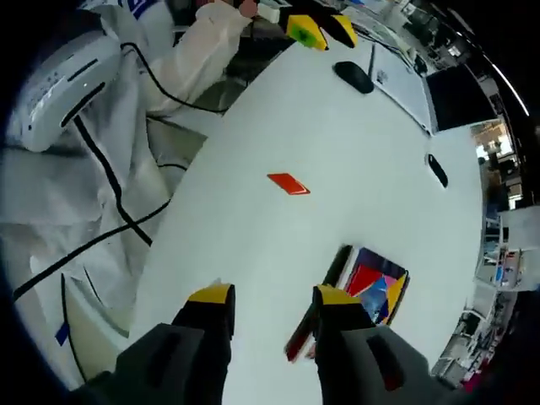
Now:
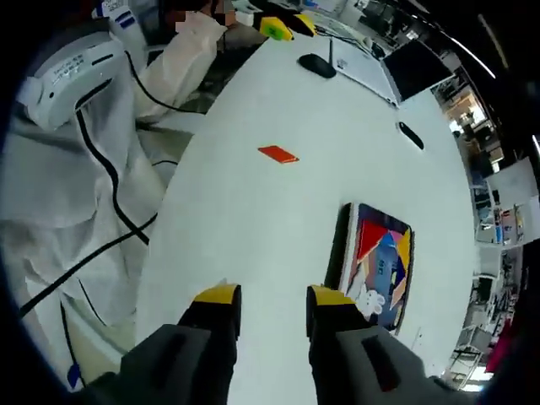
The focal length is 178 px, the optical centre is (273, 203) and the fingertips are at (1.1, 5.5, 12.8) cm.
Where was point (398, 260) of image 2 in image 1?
[385, 302]
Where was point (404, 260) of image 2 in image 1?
[391, 302]
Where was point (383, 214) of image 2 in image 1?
[383, 259]
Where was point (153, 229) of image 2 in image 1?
[157, 232]
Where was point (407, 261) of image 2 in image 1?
[394, 303]
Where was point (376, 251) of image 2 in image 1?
[364, 295]
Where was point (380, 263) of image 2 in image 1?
[365, 305]
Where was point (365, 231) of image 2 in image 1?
[359, 275]
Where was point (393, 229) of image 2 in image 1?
[388, 274]
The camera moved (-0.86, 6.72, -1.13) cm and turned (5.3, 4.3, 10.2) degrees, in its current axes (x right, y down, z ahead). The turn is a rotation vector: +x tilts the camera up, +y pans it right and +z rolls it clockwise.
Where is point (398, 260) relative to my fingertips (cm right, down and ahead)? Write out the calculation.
Match in image 1: (385, 302)
Lens distortion: too large to triangulate
Estimated depth ≈ 24.1 cm
Right of the camera ≈ 21.7 cm
Down from the camera ≈ 9.8 cm
Offset = (right, down, depth) − fingertips = (21.7, 9.8, 24.1) − (1.1, 5.5, 12.8) = (20.6, 4.3, 11.3) cm
Between the fingers? no
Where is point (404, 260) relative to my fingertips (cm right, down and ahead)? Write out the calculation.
Match in image 1: (391, 302)
Lens distortion: too large to triangulate
Estimated depth ≈ 24.5 cm
Right of the camera ≈ 23.7 cm
Down from the camera ≈ 10.2 cm
Offset = (right, down, depth) − fingertips = (23.7, 10.2, 24.5) − (1.1, 5.5, 12.8) = (22.6, 4.7, 11.7) cm
Between the fingers? no
